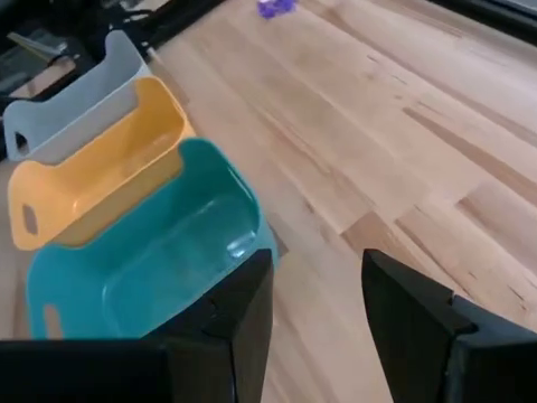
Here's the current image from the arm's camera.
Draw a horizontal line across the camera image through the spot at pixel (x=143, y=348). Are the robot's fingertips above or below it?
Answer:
above
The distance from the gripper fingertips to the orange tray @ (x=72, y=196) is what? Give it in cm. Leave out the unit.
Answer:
44.3
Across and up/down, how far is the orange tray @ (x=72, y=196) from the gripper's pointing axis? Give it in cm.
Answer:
left by 28.3; down by 9.7
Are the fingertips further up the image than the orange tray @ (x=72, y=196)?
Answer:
no
